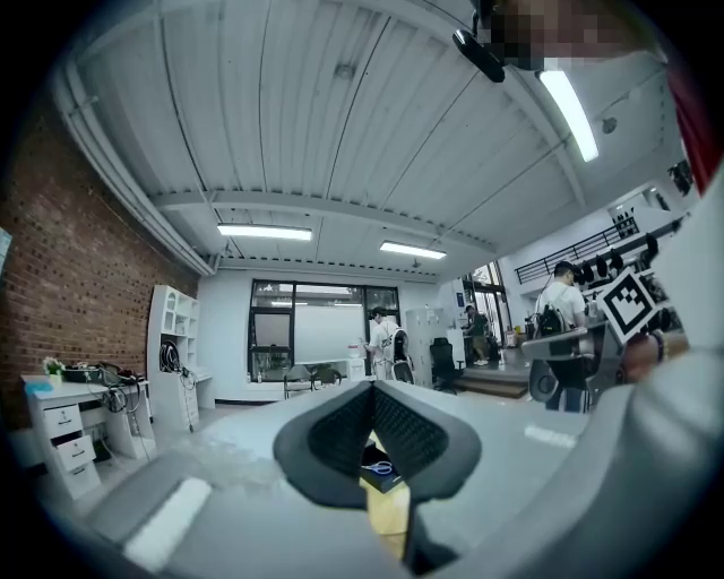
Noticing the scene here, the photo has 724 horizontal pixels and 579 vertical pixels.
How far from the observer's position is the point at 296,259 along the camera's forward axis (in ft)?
10.57

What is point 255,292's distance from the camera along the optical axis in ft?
10.33

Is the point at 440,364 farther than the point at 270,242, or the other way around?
the point at 440,364

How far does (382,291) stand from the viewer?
4.18 metres

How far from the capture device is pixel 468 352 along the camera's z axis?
409.1 cm

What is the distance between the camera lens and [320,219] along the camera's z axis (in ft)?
7.09

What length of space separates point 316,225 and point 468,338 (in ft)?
14.74

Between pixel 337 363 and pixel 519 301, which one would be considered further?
pixel 519 301

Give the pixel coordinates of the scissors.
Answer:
(381, 468)

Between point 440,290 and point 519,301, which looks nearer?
point 440,290

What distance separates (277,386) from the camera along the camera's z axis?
2.70m

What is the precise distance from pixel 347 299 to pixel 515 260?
7.34 metres

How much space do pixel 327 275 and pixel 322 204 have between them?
80.50 inches

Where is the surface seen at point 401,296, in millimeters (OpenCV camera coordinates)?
(859, 93, 4107)

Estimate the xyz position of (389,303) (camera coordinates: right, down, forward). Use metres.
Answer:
(0.588, 0.262, 4.165)

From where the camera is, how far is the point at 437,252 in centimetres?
247.5

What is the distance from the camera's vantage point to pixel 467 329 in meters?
4.11

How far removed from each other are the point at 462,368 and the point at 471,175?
349.9cm
